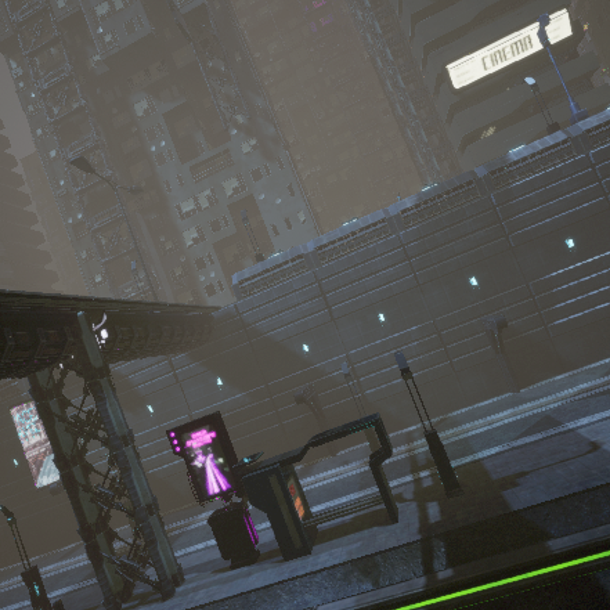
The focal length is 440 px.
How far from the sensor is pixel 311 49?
232ft

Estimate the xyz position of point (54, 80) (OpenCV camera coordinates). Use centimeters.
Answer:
(-2629, -2343, 4763)

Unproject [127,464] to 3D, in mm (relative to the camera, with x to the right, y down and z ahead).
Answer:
(-7127, 6438, 17614)

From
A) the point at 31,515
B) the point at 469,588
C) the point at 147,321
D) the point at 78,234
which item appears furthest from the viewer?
the point at 78,234

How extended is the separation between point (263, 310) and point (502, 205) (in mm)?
16796

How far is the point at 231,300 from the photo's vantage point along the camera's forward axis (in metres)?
45.8

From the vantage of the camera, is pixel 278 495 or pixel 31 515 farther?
pixel 31 515

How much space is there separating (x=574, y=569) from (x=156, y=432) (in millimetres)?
27018

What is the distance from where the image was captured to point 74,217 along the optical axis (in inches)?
1952

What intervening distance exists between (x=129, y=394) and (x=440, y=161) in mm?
37189

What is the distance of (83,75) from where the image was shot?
50.0 meters

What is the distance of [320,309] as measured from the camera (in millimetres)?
29663

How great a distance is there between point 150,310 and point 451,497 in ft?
54.5

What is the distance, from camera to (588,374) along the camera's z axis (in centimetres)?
2480

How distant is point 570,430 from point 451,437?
6.31m

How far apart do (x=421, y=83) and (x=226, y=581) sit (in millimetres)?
46957

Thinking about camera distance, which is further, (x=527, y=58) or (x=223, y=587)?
(x=527, y=58)

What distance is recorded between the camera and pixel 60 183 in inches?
1968

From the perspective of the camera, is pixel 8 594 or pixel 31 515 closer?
pixel 8 594

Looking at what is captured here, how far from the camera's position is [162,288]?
45583mm

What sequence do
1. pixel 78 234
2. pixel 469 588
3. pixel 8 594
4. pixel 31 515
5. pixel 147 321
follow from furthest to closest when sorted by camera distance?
1. pixel 78 234
2. pixel 31 515
3. pixel 8 594
4. pixel 147 321
5. pixel 469 588

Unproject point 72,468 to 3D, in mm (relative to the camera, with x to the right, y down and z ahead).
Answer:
(-9676, 6831, 18221)

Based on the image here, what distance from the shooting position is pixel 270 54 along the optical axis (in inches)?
2846
